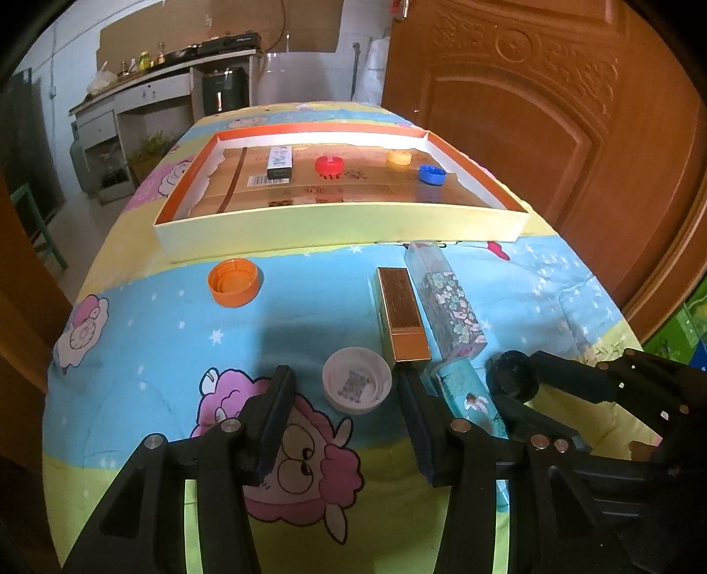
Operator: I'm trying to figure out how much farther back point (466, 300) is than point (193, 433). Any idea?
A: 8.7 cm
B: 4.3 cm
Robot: B
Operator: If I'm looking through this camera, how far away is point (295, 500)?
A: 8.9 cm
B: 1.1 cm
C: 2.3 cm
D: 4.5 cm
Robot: A
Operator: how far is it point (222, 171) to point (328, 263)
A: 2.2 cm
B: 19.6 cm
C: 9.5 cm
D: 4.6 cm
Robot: B
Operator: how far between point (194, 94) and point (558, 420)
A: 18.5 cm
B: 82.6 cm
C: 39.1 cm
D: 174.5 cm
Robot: D
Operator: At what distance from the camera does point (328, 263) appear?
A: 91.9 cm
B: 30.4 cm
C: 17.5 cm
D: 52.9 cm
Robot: C
